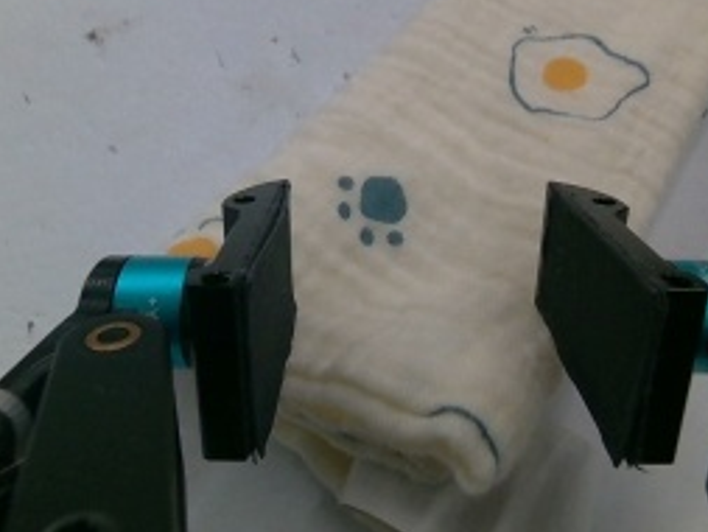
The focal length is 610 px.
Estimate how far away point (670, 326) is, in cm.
6.8
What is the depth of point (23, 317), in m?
0.126
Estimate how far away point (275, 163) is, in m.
0.122
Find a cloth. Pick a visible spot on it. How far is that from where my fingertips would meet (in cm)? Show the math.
Where the fingertips would meet: pixel (413, 236), depth ≈ 11.2 cm
Cloth: pixel (544, 82), depth ≈ 14.5 cm
Forward = object depth − fingertip depth = 14.5 − 11.2 = 3.3 cm
Right of the fingertips ≈ 3.4 cm
Down from the fingertips ≈ -3.5 cm
Distance = √(forward² + right² + down²) = √(3.3² + 3.4² + (-3.5)²) = 5.9 cm
